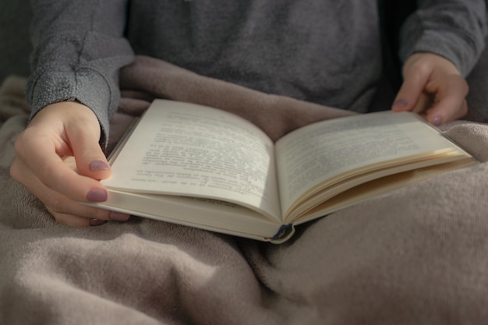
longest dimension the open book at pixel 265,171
26 cm.
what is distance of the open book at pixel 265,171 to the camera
53 cm.
